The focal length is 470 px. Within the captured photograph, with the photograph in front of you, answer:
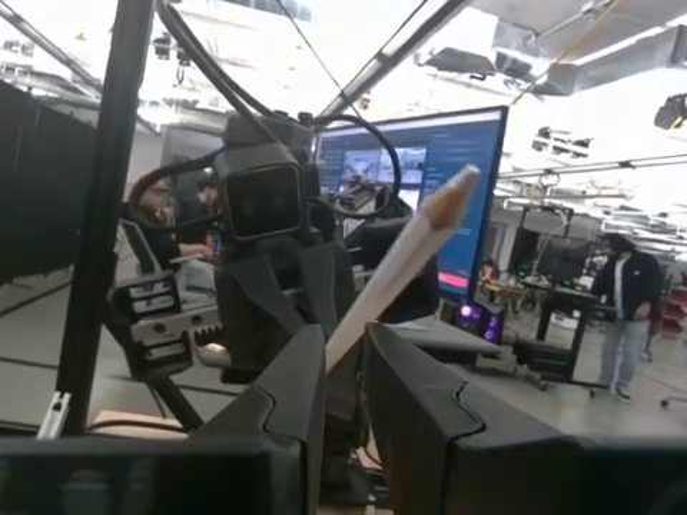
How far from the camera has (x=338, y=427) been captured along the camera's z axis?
65.7cm

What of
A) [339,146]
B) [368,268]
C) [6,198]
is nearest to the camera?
[368,268]

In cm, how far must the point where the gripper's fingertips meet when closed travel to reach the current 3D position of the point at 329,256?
14.1

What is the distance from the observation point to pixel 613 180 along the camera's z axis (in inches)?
190.72

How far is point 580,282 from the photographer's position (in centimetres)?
465.8

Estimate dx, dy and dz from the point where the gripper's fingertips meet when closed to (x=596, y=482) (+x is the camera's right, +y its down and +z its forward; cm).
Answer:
(2.0, -0.2, -7.2)

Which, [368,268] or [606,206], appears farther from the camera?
[606,206]

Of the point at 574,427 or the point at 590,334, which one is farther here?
the point at 590,334

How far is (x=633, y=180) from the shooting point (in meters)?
4.809

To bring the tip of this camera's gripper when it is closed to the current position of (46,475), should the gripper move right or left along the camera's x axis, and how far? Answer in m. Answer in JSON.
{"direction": "left", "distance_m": 0.023}

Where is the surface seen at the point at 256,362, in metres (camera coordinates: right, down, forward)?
(-0.046, 0.055, 0.241)

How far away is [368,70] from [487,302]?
2.876 meters

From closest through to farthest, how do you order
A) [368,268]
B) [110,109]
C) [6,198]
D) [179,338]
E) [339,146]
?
[179,338] → [368,268] → [110,109] → [339,146] → [6,198]

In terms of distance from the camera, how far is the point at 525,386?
14.245 feet

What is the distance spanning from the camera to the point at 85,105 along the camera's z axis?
3.982 meters

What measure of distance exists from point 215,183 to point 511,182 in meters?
5.124

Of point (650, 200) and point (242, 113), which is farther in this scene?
point (650, 200)

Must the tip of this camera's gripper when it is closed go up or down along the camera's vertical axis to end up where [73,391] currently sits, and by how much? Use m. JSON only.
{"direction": "down", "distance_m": 0.149}

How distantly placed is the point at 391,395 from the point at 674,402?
18.766 ft

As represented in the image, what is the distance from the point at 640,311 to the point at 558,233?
102.5cm

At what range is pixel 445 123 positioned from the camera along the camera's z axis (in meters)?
1.099

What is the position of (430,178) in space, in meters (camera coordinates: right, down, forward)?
(0.199, -0.186, 1.115)

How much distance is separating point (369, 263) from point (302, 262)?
54mm

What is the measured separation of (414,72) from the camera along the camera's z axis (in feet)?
14.210

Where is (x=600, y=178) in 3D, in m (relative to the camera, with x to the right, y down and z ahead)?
(2.542, -0.791, 4.867)

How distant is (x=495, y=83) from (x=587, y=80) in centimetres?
78.1

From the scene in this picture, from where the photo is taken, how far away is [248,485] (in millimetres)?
35
